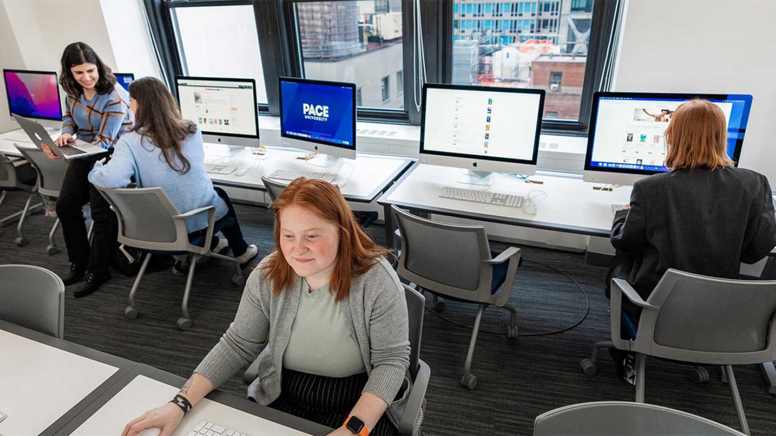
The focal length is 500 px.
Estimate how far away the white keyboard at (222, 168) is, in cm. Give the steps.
Edges: (205, 166), (236, 169)
Physical size ≈ 20.4 cm
Size in pixels = √((236 - 205)² + (169 - 166)²) = 31 px
Depth = focal length · physical size / size in pixels = 500 · 20.4 / 31 = 329.0 cm
